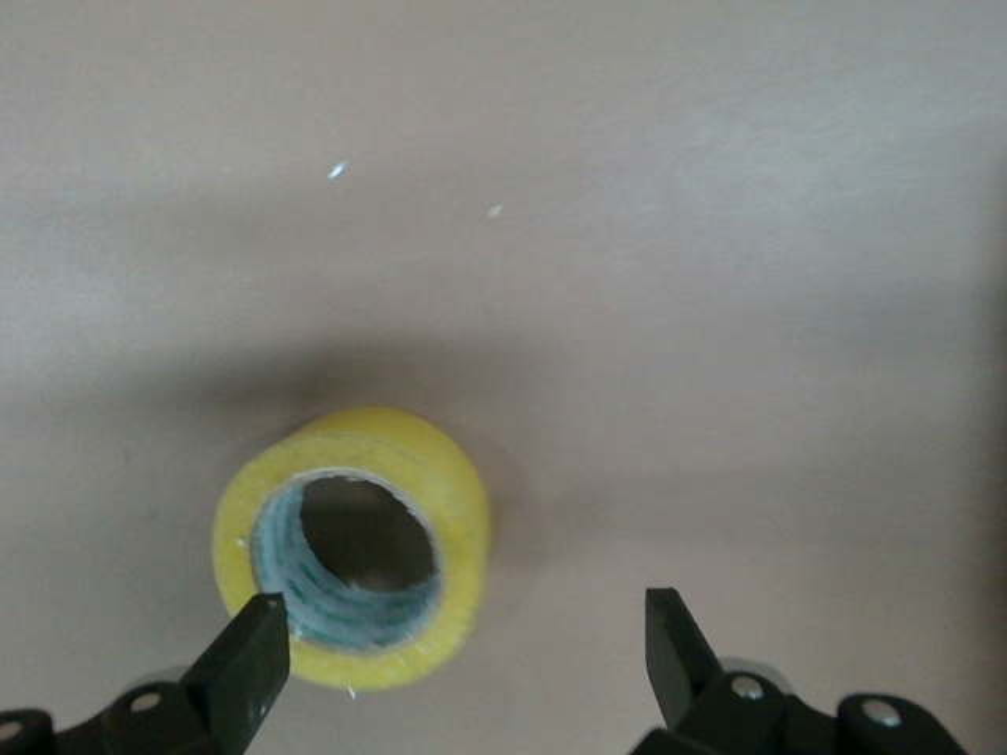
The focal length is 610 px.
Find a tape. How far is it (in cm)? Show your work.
Pixel: (357, 637)
Edges: (213, 548), (486, 548)
Size in pixels = 486 − 213 = 273 px
Real size ≈ 10.6 cm
Depth = focal length × real size ÷ size in pixels = 610 × 10.6 ÷ 273 = 23.7 cm
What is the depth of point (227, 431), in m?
0.275
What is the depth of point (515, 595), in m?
0.277
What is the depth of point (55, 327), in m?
0.272
